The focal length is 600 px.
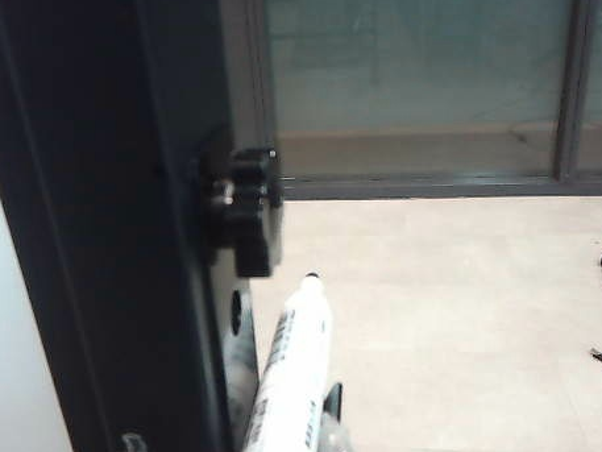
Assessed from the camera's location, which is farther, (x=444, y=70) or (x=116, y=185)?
(x=444, y=70)

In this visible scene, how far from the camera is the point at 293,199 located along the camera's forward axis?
2297mm

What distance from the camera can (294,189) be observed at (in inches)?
87.01

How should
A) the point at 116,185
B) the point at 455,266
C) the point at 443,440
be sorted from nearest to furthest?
the point at 116,185 < the point at 443,440 < the point at 455,266

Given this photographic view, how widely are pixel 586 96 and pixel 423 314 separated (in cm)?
97.8

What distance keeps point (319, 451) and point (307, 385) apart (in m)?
0.015

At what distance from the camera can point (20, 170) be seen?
90 millimetres

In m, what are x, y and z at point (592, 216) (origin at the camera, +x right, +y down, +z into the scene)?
(0.980, -0.031, 2.041)

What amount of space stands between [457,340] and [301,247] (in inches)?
26.10

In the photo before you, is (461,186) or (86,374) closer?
(86,374)

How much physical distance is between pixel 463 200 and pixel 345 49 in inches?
27.46

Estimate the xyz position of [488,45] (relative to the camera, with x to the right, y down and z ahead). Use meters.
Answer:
(0.608, -0.587, 1.962)

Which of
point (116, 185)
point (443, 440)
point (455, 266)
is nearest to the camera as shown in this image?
point (116, 185)

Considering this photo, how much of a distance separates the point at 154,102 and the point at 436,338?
1501 mm

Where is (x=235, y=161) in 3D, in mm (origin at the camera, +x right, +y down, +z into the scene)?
(-11, -11, 100)

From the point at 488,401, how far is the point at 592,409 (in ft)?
0.672

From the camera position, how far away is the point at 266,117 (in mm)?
2122

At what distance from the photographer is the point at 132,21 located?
0.075 metres

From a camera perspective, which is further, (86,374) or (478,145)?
(478,145)

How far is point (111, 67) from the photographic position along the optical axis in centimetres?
7.8

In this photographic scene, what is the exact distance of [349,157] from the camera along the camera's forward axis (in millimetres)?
2156

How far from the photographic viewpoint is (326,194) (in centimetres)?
219.9

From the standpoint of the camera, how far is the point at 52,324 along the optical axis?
0.351ft
